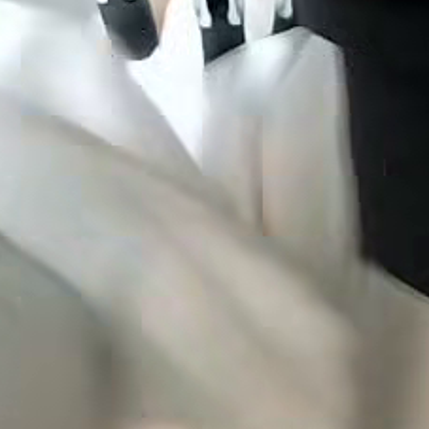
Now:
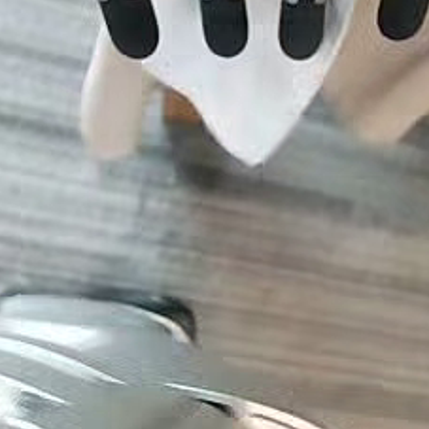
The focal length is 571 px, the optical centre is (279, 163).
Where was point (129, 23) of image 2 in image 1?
on the gripper
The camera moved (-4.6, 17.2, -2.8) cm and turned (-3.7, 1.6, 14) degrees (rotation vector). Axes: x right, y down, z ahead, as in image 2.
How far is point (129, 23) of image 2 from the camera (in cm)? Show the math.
Same point in image 1: it moves with the camera, so can't triangulate
Depth by eye ≈ 15.5 cm
